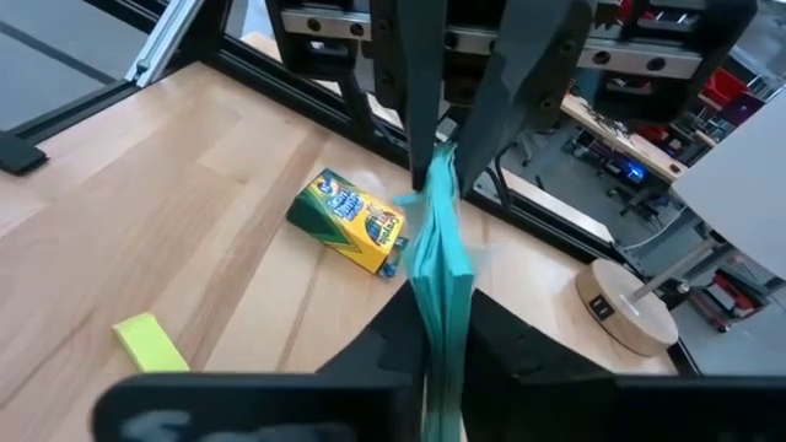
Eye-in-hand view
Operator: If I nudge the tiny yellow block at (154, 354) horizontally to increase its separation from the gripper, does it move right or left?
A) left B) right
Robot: A) left
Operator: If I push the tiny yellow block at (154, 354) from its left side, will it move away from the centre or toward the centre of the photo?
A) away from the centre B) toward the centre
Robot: B) toward the centre
